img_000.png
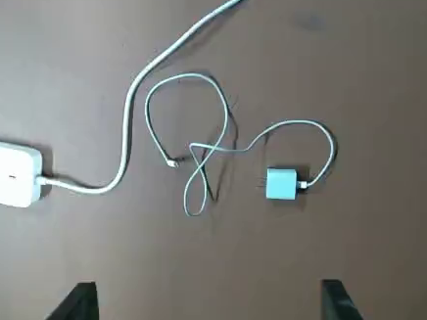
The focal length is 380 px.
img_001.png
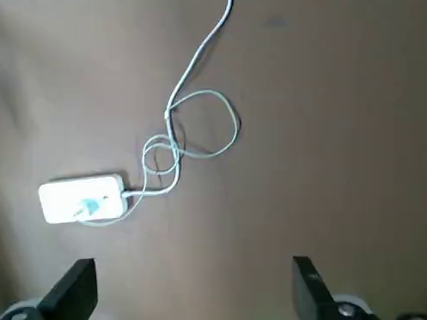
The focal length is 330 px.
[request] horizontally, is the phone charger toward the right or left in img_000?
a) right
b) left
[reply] a)
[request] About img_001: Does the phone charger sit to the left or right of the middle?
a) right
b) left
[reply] b)
